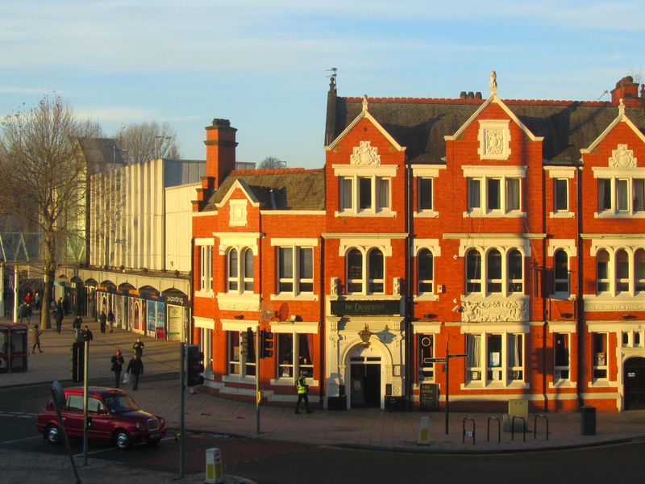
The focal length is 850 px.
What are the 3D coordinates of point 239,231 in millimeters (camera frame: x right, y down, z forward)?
(-3482, -459, 35719)

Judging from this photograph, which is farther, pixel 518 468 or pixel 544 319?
pixel 544 319

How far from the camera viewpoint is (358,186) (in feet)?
112

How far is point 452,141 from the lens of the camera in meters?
34.3

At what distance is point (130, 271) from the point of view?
201ft

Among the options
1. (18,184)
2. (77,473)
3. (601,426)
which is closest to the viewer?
(77,473)

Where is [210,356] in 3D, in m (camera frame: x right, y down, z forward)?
(-5.03, 5.10, 37.91)

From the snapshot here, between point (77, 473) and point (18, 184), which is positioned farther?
point (18, 184)

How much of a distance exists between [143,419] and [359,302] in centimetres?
1071

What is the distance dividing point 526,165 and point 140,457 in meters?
19.0

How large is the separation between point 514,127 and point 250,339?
1372cm

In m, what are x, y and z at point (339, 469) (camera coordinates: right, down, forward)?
(0.45, 6.21, 23.11)

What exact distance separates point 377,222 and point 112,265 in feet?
124

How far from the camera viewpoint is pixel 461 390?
111 ft

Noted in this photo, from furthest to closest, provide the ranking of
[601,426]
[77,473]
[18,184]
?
[18,184]
[601,426]
[77,473]

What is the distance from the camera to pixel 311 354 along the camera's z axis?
1363 inches

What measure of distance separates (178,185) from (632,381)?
31.4m

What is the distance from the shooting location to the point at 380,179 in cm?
3441

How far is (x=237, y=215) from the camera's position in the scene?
3575 cm

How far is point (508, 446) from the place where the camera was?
26797 mm

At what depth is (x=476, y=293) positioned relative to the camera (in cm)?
3431

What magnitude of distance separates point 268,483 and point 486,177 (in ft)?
57.0
